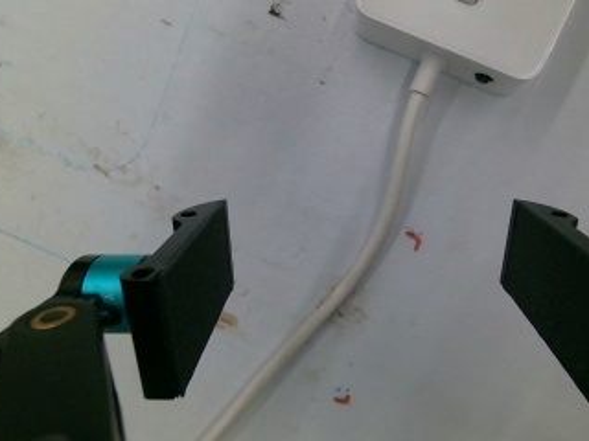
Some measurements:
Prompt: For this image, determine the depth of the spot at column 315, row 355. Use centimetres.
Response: 21.8 cm or so.

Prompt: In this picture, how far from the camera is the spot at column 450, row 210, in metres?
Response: About 0.198 m from the camera.

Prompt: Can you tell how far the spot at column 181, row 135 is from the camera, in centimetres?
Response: Depth: 21.9 cm.

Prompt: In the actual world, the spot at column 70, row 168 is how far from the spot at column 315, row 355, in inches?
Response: approx 6.7 in

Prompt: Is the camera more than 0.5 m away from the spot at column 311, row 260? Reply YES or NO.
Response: NO

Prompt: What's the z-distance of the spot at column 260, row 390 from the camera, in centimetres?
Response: Depth: 22.5 cm.

